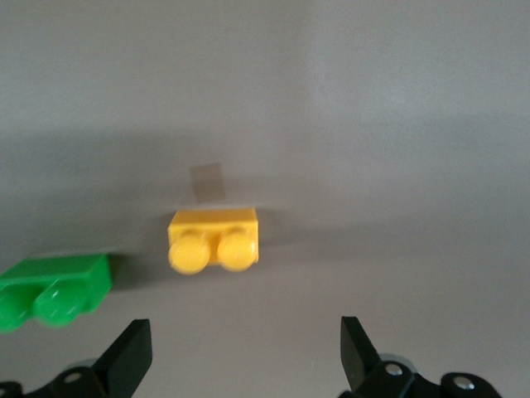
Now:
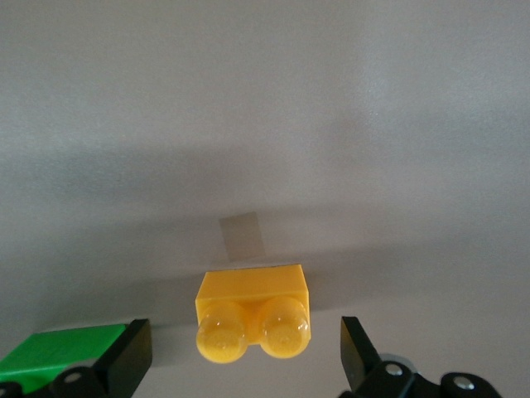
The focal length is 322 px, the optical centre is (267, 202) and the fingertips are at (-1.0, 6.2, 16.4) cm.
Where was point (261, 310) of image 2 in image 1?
[221, 236]
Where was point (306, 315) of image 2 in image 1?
[255, 239]
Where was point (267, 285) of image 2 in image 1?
[226, 219]
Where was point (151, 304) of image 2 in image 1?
[129, 236]
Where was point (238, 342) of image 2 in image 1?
[201, 257]
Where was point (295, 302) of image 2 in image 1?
[247, 230]
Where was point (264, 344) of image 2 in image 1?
[222, 259]
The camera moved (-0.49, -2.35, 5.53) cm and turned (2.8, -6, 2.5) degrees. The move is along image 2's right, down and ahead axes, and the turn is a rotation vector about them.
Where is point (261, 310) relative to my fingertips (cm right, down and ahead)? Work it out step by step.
Same point in image 1: (221, 236)
Lens distortion: small
Corrected for the turn = (221, 236) rotated by (-2.8, 6, -2.5) degrees = (257, 253)
Shift in y = 253 − 310 = -57 px
Pixels from centre = 253 − 202 = 51 px
Depth = (focal length × move down − pixels from centre × move ahead) ÷ shift = (322 × (-2.35) − 51 × 5.53) ÷ (-57) = (-756.7 − 282.03) ÷ (-57) = -1038.73 ÷ (-57) = 18.2 cm
Right of the camera = (x − centre x) × depth ÷ focal length = (261 − 267) × 18.2 ÷ 322 = -0.3 cm
Down from the camera = (y − centre y) × depth ÷ focal length = (310 − 202) × 18.2 ÷ 322 = 6.1 cm
From the fingertips = (right, down, depth) − fingertips = (-0.3, 6.1, 18.2) − (-1.0, 6.2, 16.4) = (0.7, -0.1, 1.8) cm
If I closed now, would that point be between the fingertips? no
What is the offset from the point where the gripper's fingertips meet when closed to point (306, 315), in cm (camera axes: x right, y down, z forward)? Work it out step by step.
Same point in image 1: (255, 239)
Lens distortion: small
Corrected for the turn = (255, 239) rotated by (-2.8, 6, -2.5) degrees = (291, 255)
Shift in y = 255 − 315 = -60 px
Pixels from centre = 255 − 202 = 53 px
Depth = (focal length × move down − pixels from centre × move ahead) ÷ shift = (322 × (-2.35) − 53 × 5.53) ÷ (-60) = (-756.7 − 293.09) ÷ (-60) = -1049.79 ÷ (-60) = 17.5 cm
Right of the camera = (x − centre x) × depth ÷ focal length = (306 − 267) × 17.5 ÷ 322 = 2.1 cm
Down from the camera = (y − centre y) × depth ÷ focal length = (315 − 202) × 17.5 ÷ 322 = 6.1 cm
From the fingertips = (right, down, depth) − fingertips = (2.1, 6.1, 17.5) − (-1.0, 6.2, 16.4) = (3.1, -0.1, 1.1) cm
If I closed now, would that point be between the fingertips? maybe
